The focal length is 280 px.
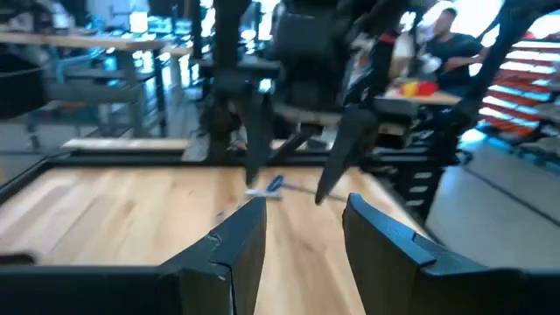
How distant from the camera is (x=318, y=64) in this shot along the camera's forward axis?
22.9 centimetres

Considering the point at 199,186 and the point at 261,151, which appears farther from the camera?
the point at 199,186

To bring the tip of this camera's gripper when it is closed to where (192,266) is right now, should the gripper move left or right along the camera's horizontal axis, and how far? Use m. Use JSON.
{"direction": "left", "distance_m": 0.028}

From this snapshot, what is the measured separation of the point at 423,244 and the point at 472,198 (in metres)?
2.497

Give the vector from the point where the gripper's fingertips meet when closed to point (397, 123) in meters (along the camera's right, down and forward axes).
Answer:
(0.084, -0.049, 0.120)

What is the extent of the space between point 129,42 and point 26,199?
5.308 ft

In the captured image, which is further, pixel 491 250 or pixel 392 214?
pixel 491 250

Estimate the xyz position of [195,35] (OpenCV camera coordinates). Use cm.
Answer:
(-32.5, -46.8, 105.8)

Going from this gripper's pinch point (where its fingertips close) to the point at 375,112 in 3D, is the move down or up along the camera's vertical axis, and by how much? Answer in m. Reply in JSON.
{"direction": "up", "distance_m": 0.057}

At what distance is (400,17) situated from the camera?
24.1 centimetres

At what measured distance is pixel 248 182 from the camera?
0.250 meters

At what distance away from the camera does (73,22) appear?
1.925 metres

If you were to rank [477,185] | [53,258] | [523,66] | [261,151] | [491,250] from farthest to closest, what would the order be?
[523,66] > [477,185] > [491,250] > [53,258] > [261,151]

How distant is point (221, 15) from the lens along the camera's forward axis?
51.7cm

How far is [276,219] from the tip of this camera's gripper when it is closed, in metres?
0.401

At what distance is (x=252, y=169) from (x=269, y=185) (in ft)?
1.179

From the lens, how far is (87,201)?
19.92 inches

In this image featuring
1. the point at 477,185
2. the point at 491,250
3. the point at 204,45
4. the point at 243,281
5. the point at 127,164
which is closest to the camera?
the point at 243,281

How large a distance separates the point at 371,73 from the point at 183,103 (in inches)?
126.75

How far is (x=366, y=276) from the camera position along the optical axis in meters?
0.085

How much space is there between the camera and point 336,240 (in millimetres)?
460

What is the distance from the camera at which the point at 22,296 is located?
0.035m

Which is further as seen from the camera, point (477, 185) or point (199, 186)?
point (477, 185)

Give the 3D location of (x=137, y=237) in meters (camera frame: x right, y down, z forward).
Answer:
(-0.222, 0.118, 0.432)

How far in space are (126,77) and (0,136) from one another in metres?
1.684

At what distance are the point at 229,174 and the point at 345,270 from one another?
343mm

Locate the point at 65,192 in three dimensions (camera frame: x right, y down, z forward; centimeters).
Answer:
(-41.1, 6.0, 53.0)
